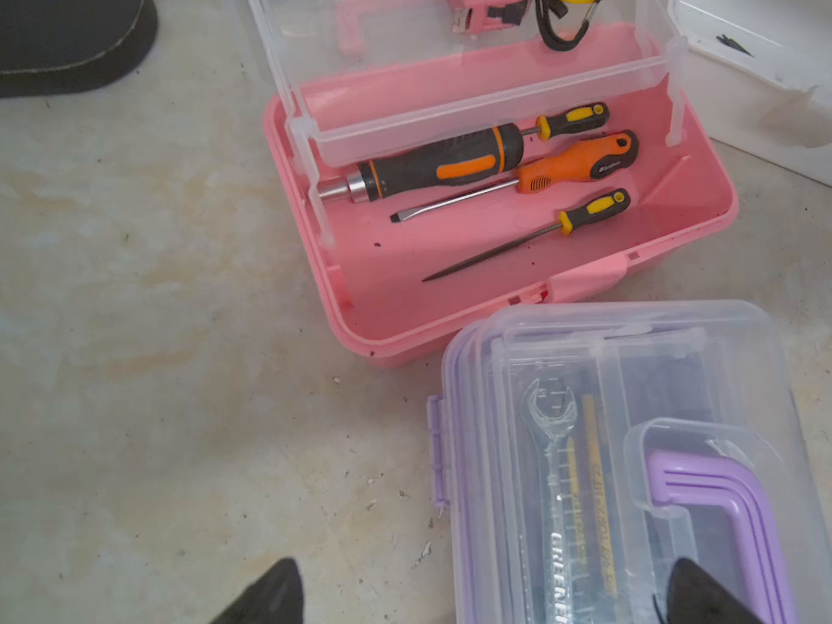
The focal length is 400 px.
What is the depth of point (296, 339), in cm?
25.9
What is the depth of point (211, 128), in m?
0.280
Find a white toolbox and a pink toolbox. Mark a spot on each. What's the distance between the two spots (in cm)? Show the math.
White toolbox: at (817, 119), depth: about 30.5 cm
Pink toolbox: at (382, 300), depth: about 27.4 cm
Difference across the image: about 35.0 cm
Depth difference = 30.5 - 27.4 = 3.1 cm
Distance = sqrt(difference across the image^2 + depth difference^2) = sqrt(35.0^2 + 3.1^2) = 35.1 cm
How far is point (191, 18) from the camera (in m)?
0.295
